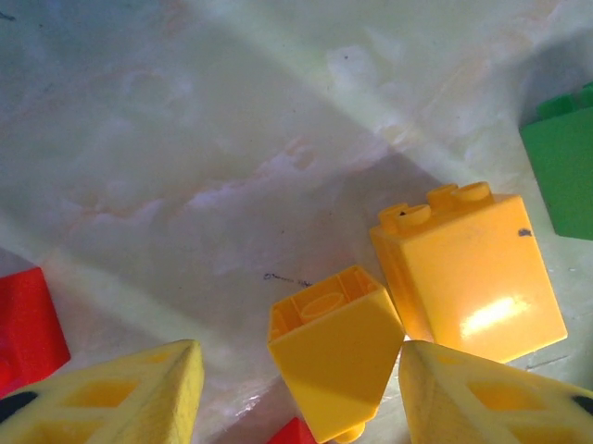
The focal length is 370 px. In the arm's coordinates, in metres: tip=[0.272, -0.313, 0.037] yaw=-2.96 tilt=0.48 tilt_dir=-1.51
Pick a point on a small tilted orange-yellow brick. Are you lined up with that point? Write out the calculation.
Small tilted orange-yellow brick: pixel (329, 356)
Going straight down, the gripper lands at: (300, 335)
Error right in the picture ≈ 0.007 m
Error up in the picture ≈ -0.002 m
Picture right, in the arm's axes = (cos(yaw), sin(yaw)) = (cos(-2.96), sin(-2.96)) = (-0.984, -0.181)
Picture up, in the arm's axes = (-sin(yaw), cos(yaw)) = (0.181, -0.984)
Move = error right · picture right + error up · picture up = 0.007 · (-0.984, -0.181) + (-0.002) · (0.181, -0.984) = (-0.007, 0.001) m
Target = tip + move = (0.272, -0.313) + (-0.007, 0.001) = (0.265, -0.312) m
Distance to move = √((-0.007)² + 0.001²) = 0.007 m
Lined up (within 0.02 m)? 0.007 < 0.02, so yes
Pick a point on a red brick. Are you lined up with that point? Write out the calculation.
Red brick: pixel (28, 324)
Going straight down, the gripper lands at: (300, 335)
Error right in the picture ≈ -0.076 m
Error up in the picture ≈ -0.001 m
Picture right, in the arm's axes = (cos(yaw), sin(yaw)) = (cos(-2.96), sin(-2.96)) = (-0.984, -0.181)
Picture up, in the arm's axes = (-sin(yaw), cos(yaw)) = (0.181, -0.984)
Move = error right · picture right + error up · picture up = -0.076 · (-0.984, -0.181) + (-0.001) · (0.181, -0.984) = (0.075, 0.015) m
Target = tip + move = (0.272, -0.313) + (0.075, 0.015) = (0.347, -0.298) m
Distance to move = √(0.075² + 0.015²) = 0.076 m
Lined up (within 0.02 m)? 0.076 ≥ 0.02, so no
